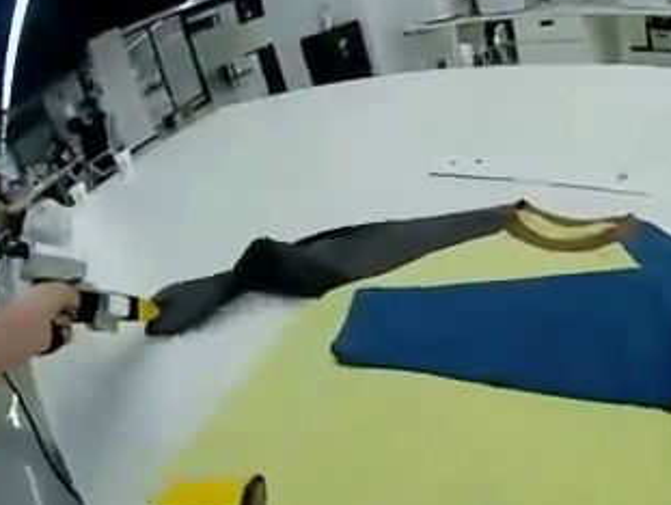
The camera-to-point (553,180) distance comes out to 47.0 centimeters.
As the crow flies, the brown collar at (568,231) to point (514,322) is 12.6 centimeters.
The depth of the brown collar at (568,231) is 37.9 centimeters.
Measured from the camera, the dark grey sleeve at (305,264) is 45.8 centimeters away.
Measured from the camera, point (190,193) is 94.1 centimeters away.
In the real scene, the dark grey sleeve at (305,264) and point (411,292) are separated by 11.9 centimeters, point to point.
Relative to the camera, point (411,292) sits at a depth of 39.1 centimeters.
